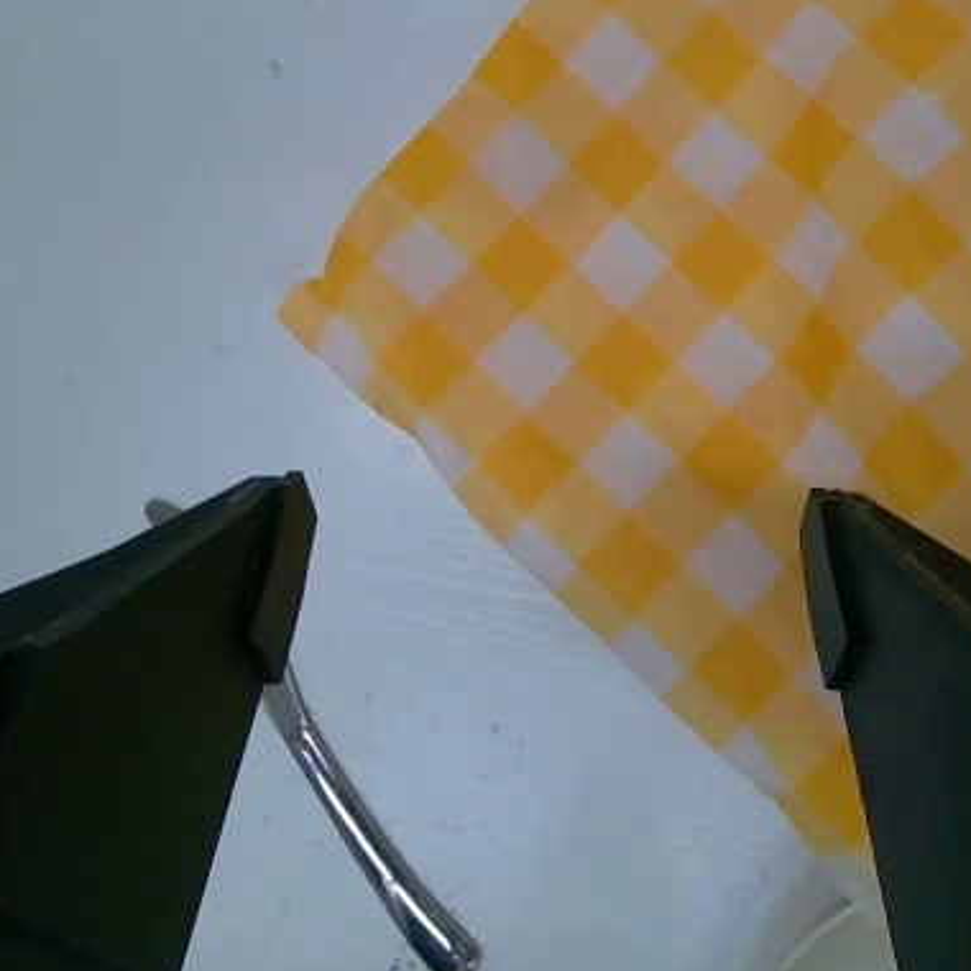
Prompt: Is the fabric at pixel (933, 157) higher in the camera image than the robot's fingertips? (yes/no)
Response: yes

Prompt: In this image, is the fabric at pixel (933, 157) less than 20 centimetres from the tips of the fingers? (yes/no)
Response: no

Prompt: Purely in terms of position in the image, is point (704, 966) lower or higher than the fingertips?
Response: lower

